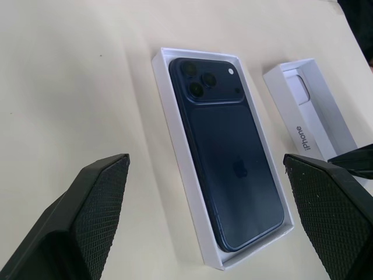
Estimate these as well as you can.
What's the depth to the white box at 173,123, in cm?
17.6 cm

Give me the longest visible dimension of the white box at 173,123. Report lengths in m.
0.170 m

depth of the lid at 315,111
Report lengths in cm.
30.1 cm

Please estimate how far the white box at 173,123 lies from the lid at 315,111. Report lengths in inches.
8.7 in

